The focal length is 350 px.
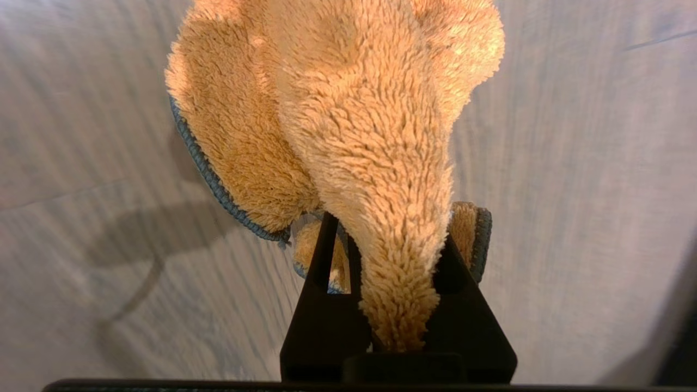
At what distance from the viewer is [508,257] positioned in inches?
9.72

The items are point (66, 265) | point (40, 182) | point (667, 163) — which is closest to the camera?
point (40, 182)

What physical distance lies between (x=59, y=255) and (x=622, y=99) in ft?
1.068

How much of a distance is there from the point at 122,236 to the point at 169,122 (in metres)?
0.069

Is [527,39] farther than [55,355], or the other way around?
[55,355]

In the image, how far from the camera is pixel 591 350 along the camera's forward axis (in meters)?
0.344

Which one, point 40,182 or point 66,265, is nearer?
point 40,182

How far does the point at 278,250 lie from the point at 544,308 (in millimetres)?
233

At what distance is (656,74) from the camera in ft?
0.658

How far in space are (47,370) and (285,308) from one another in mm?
150

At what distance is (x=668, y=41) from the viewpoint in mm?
192

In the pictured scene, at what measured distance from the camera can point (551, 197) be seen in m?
0.228

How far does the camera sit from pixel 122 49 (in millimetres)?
140

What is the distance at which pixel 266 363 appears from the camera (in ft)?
0.820

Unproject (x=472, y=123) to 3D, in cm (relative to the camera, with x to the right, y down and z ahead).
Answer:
(6.8, -3.6, 18.8)

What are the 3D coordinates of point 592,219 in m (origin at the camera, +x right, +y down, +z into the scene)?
(0.177, 0.021, 0.247)

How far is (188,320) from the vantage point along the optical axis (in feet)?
0.709
